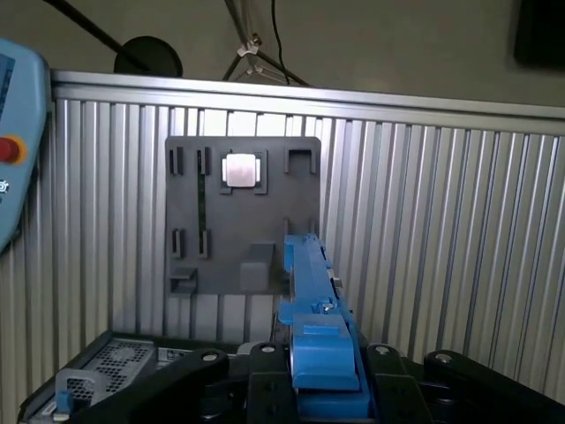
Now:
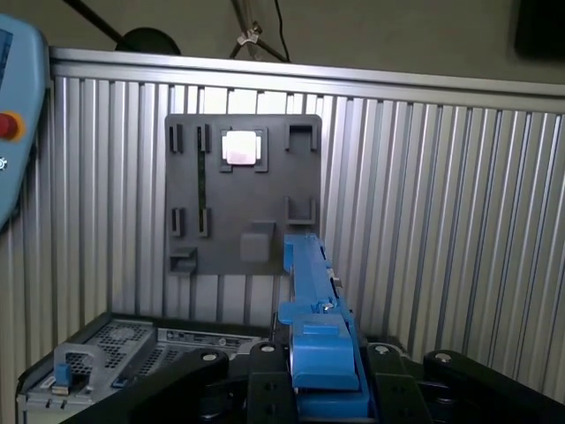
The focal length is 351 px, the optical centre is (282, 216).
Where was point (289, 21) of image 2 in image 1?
[289, 29]
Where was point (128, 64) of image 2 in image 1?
[129, 87]
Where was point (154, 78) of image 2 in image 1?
[154, 100]
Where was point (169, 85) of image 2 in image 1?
[170, 107]
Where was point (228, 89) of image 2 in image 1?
[227, 111]
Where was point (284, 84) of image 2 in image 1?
[283, 106]
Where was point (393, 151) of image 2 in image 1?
[391, 172]
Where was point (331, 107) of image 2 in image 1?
[330, 128]
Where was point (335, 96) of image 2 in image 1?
[333, 118]
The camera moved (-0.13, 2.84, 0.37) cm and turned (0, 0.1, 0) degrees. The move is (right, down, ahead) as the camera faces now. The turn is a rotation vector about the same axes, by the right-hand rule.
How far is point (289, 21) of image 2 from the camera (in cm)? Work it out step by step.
In image 1: (289, 29)
Lens distortion: small
Without the rotation = (289, 29) rotated by (0, -0.1, 0) degrees = (288, 29)
Disparity in y = 29 − 21 = 8 px, too small to triangulate
Depth by eye ≈ 122.7 cm
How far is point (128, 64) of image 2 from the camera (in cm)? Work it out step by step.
In image 1: (129, 87)
Lens distortion: small
Without the rotation = (129, 87) rotated by (0, -0.1, 0) degrees = (128, 87)
Disparity in y = 87 − 64 = 23 px
Pixels from centre = 87 − 216 = -129 px
Depth = (focal length × move down − pixels from centre × move ahead) / disparity = (351 × 2.84 − (-129) × 0.37) / 23 = (996.84 − (-47.73)) / 23 = 1044.57 / 23 = 45.4 cm
